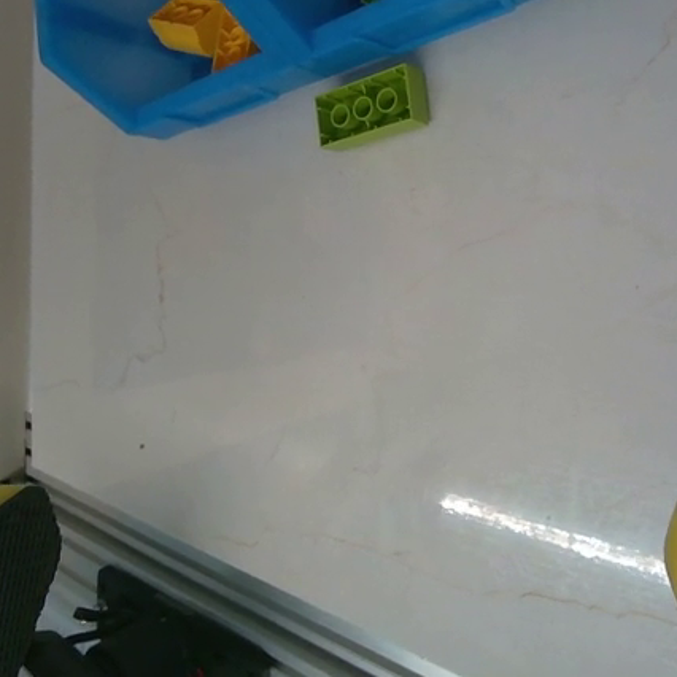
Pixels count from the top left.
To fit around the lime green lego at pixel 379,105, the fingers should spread 3.5 centimetres.
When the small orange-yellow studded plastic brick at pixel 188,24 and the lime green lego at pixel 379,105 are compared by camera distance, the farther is the small orange-yellow studded plastic brick.
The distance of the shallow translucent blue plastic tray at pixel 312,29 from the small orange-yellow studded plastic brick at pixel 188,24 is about 12.2 centimetres.
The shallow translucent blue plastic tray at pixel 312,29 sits 33.3 centimetres from the camera.
